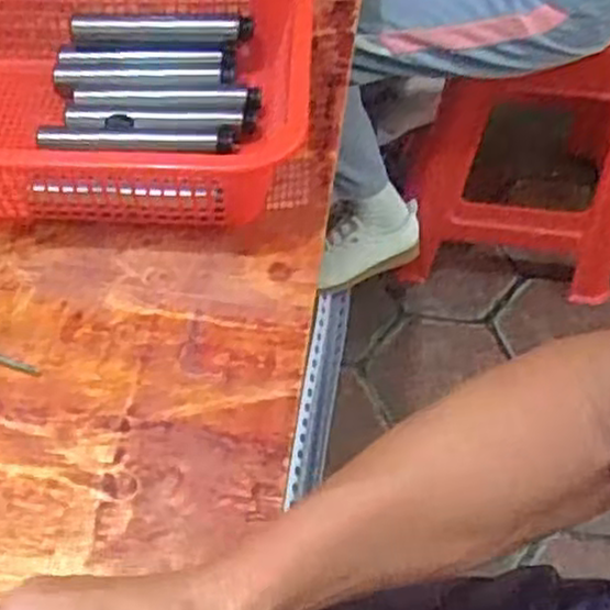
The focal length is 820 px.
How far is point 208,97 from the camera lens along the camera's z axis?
25.77 inches

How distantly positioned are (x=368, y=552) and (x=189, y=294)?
0.777 feet

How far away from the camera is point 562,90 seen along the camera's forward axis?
3.703 ft

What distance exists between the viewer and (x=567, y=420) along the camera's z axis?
42.3 centimetres

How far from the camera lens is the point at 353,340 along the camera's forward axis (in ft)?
4.455

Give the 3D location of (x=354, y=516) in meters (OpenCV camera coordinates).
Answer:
(0.022, 0.099, 0.393)

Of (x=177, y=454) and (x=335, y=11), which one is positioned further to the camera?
(x=335, y=11)

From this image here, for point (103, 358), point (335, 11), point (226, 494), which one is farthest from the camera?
point (335, 11)

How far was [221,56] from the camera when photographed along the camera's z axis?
26.97 inches

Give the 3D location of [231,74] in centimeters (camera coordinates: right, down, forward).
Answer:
(-6.4, -19.3, 69.1)

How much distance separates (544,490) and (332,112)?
37.8 centimetres

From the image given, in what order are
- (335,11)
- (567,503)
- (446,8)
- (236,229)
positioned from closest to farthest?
(567,503)
(236,229)
(335,11)
(446,8)

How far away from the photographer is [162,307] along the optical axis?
559 mm

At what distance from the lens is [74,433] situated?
19.52 inches

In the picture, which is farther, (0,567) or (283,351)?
(283,351)

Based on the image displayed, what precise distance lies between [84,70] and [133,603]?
0.472 m

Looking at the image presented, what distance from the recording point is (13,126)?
0.653m

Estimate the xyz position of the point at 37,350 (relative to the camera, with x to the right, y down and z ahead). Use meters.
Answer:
(-0.179, 0.030, 0.532)

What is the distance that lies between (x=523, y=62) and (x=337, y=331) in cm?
45.2

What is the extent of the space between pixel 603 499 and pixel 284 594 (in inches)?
6.94

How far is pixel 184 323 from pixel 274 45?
28.1cm

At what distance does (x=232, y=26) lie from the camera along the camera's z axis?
681 millimetres

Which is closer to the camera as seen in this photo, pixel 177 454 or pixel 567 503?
pixel 567 503
